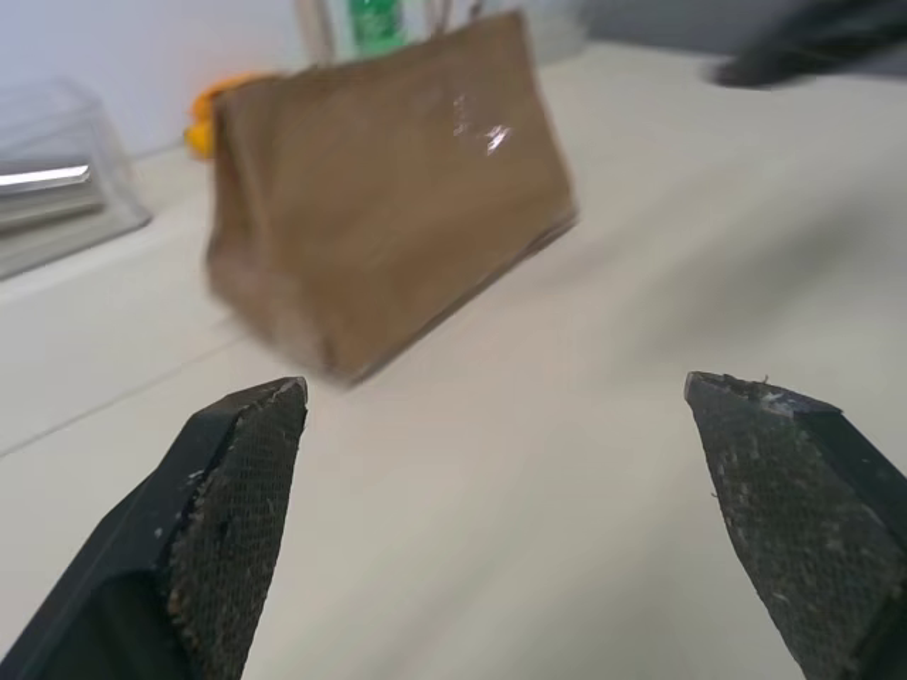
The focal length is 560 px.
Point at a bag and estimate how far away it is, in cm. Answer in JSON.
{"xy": [384, 199], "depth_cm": 28.1}
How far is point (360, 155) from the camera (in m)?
0.272
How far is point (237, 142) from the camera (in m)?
0.233
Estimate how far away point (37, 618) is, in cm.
5.5
